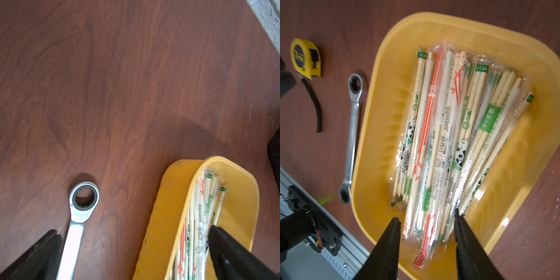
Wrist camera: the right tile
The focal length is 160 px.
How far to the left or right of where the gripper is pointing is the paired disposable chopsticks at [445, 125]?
1.5 centimetres right
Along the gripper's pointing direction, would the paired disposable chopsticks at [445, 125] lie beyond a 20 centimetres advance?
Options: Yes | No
No
